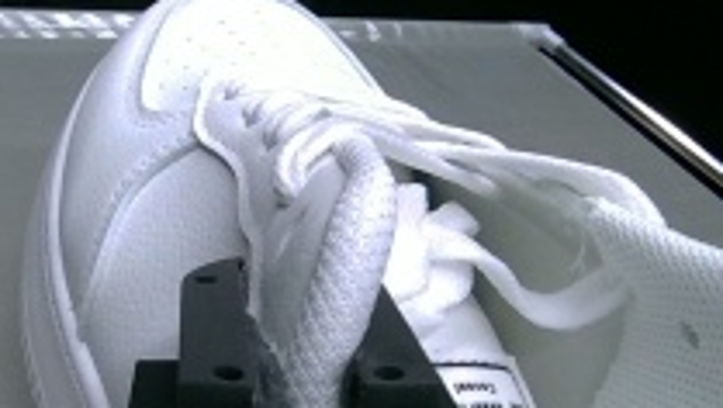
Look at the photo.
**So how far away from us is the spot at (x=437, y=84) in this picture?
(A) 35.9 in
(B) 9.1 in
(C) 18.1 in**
(C) 18.1 in

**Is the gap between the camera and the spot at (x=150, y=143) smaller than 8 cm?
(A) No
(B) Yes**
(A) No

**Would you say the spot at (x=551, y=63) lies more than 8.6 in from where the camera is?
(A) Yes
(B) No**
(A) Yes

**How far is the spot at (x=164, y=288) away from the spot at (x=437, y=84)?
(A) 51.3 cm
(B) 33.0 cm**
(B) 33.0 cm

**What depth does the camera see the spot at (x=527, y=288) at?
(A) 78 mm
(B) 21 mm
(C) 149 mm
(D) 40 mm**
(C) 149 mm

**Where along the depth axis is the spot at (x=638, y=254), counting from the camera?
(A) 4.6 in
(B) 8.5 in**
(A) 4.6 in

